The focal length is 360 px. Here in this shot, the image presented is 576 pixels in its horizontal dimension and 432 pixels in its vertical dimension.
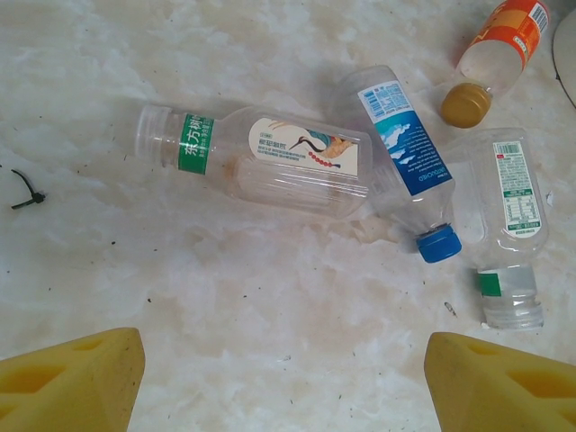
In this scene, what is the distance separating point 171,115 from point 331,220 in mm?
147

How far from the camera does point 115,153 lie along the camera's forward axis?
0.865ft

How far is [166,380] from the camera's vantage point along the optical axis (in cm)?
22.9

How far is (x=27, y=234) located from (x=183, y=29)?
211 mm

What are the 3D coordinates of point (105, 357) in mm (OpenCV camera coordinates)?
(-38, 30, 76)

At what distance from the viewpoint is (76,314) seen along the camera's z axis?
0.744ft

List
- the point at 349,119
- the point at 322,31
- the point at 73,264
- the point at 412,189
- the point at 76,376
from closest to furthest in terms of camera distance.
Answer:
the point at 76,376
the point at 73,264
the point at 412,189
the point at 349,119
the point at 322,31

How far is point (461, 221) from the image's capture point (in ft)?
0.941

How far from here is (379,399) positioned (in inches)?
10.26

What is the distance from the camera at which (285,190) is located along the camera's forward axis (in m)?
0.241

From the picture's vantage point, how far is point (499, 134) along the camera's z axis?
0.921 feet

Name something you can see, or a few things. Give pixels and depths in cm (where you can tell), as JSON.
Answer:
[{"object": "black cable tie", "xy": [38, 197]}, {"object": "green band", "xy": [513, 226]}, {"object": "bird label", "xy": [271, 157], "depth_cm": 23.1}]

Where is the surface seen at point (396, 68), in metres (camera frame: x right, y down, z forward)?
(0.118, -0.155, 0.363)

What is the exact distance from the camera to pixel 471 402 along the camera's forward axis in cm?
7.3

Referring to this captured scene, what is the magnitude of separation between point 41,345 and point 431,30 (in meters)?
0.466

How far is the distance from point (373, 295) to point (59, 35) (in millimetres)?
325

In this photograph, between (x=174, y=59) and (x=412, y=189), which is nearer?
(x=412, y=189)

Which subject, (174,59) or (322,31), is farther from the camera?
(322,31)
